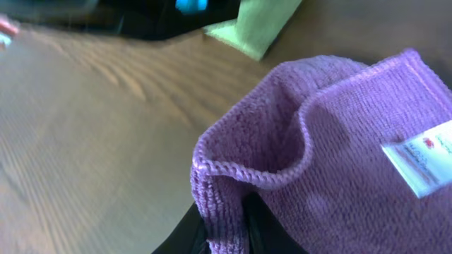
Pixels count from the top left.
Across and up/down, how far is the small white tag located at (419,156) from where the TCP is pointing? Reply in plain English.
10.6 centimeters to the right and 0.5 centimeters up to line up with the small white tag located at (419,156).
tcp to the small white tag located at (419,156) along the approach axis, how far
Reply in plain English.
3.4 centimeters from the fingertips.
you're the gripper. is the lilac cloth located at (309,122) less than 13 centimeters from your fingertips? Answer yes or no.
Yes
